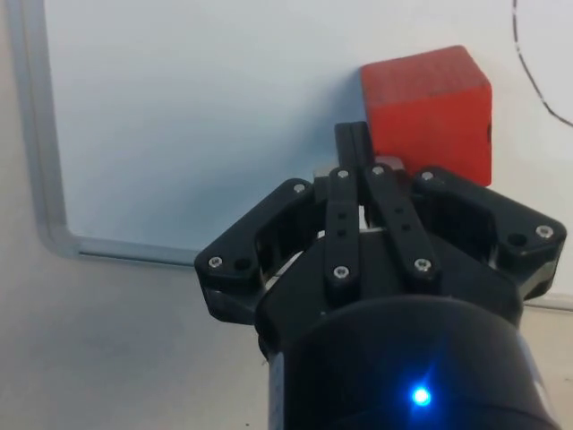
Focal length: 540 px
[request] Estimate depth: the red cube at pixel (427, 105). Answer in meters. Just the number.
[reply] 0.215
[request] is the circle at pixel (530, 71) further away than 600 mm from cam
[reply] no
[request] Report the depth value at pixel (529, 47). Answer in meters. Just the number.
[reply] 0.263
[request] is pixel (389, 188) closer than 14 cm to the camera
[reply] no
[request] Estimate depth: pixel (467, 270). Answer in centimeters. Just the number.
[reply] 14.5
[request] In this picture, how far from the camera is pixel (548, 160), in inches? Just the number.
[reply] 11.8
